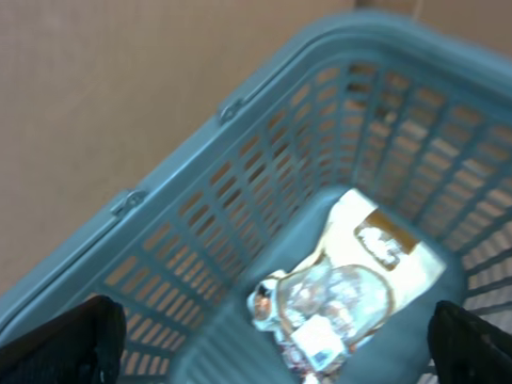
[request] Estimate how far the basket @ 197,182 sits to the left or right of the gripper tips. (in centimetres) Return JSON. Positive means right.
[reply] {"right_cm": -6.0}
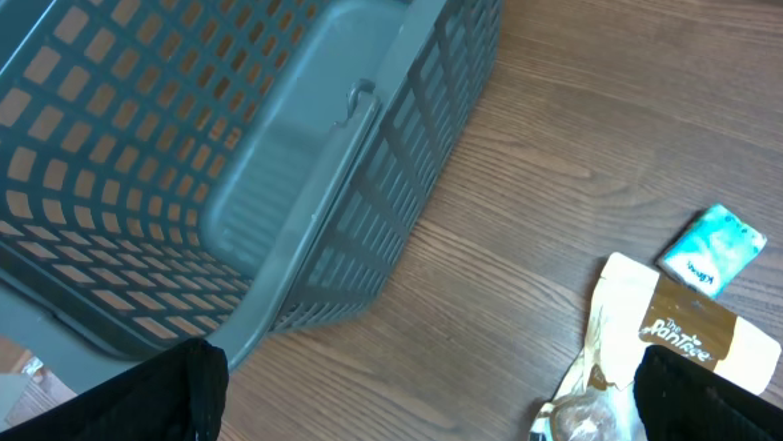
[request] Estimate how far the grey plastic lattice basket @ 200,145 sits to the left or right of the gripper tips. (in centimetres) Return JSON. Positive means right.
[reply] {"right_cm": -23.6}
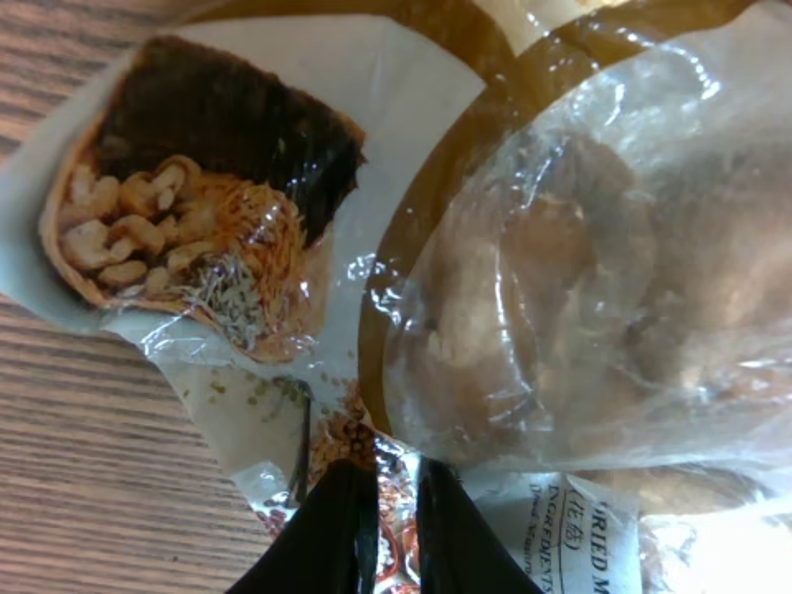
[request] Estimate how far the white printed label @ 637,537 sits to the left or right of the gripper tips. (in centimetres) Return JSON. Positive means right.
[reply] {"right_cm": 4.6}
